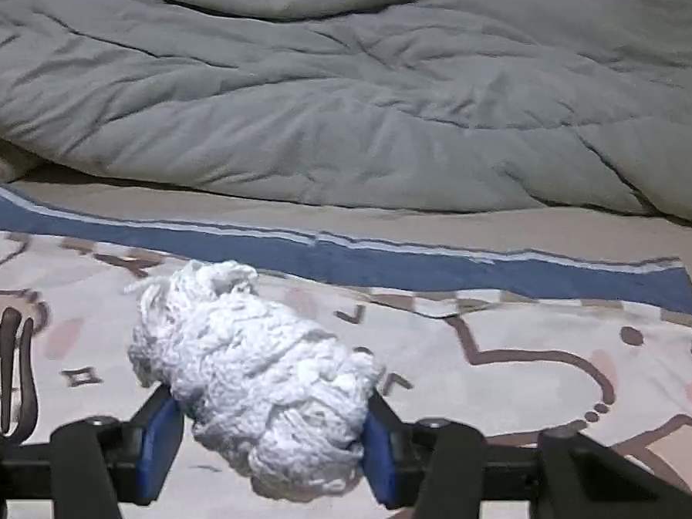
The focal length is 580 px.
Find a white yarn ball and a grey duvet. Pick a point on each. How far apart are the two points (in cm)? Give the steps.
White yarn ball: at (274, 393), depth ≈ 12.2 cm
Grey duvet: at (480, 83), depth ≈ 66.9 cm
Difference in the image plane ≈ 36.2 cm
Depth difference = 66.9 − 12.2 = 54.7 cm
Straight-line distance = √(difference in the image plane² + depth difference²) = √(36.2² + 54.7²) = 65.6 cm
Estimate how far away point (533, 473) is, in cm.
8.3
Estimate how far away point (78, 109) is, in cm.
69.6
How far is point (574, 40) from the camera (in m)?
0.758
